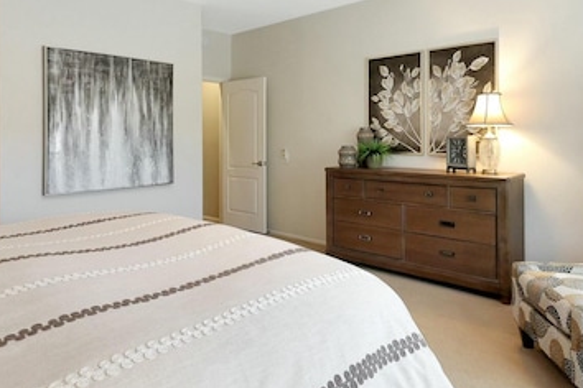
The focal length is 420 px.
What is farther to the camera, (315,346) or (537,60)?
(537,60)

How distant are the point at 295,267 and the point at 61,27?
3.10m

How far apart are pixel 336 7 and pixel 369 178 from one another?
1.97 meters

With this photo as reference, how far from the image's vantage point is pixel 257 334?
1.06 m

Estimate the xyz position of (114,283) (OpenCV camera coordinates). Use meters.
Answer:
(-0.52, 0.26, 1.25)

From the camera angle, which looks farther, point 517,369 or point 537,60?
point 537,60

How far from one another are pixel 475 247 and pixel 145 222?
8.26 feet

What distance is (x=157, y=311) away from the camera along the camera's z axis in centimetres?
108

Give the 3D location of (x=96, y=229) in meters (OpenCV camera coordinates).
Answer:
(-0.91, 0.16, 1.93)

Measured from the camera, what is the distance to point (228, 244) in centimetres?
171

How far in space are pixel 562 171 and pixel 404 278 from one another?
4.93ft

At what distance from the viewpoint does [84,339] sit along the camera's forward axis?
93cm

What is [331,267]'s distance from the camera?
150 centimetres

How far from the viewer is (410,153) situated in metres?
4.17

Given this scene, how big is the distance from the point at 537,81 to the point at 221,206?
13.0 feet

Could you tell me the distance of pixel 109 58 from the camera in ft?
11.7

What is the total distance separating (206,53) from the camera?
207 inches

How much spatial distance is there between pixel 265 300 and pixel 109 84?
314 cm

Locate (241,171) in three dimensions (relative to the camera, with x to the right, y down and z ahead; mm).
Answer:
(-682, -316, 5521)

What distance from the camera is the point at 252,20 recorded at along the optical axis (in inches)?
192

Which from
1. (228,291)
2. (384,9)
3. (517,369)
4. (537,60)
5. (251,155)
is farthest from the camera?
(251,155)

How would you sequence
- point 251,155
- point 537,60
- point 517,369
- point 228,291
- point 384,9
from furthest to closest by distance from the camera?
point 251,155 → point 384,9 → point 537,60 → point 517,369 → point 228,291
